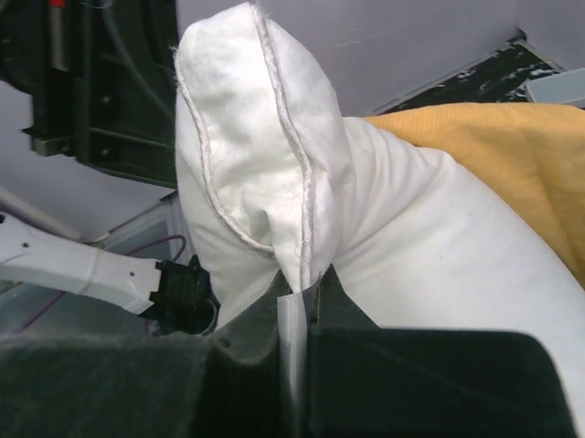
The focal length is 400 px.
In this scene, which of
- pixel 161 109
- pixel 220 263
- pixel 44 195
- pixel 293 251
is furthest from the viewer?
pixel 44 195

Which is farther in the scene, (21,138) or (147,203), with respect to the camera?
(147,203)

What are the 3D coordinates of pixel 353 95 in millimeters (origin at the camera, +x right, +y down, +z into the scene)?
(126, -254, 807)

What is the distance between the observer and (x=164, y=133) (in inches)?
8.84

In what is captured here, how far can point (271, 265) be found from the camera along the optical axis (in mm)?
128

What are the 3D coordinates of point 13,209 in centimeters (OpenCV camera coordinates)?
(-50.9, -1.7, 77.2)

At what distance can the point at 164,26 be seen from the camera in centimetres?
22.3

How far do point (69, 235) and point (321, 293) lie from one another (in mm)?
888

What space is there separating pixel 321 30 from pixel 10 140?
0.55 metres

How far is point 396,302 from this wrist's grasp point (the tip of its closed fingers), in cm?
3.7

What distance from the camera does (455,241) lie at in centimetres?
16.2

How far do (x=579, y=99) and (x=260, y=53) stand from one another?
714 mm

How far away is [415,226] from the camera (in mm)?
164

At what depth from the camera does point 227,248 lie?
0.440 ft

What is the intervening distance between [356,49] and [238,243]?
70.2 centimetres

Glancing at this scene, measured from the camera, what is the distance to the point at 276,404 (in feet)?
0.18

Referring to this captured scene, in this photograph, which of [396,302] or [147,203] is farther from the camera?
[147,203]

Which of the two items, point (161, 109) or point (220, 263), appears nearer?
point (220, 263)

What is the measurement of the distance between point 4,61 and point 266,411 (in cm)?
24.9

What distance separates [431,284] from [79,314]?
0.81m

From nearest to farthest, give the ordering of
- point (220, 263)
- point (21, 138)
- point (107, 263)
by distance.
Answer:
point (220, 263), point (107, 263), point (21, 138)

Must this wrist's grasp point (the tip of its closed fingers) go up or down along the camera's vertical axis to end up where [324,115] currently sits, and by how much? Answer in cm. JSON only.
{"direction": "up", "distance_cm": 5.0}

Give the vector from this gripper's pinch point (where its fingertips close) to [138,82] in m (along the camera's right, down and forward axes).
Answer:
(-0.085, -0.089, 0.062)

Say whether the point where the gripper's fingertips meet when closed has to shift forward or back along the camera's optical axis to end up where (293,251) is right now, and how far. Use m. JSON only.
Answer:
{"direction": "back", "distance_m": 0.040}

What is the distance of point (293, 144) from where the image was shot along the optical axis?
111 mm

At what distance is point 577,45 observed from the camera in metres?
0.64

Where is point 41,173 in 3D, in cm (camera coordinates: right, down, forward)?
(-45.2, -8.2, 75.9)
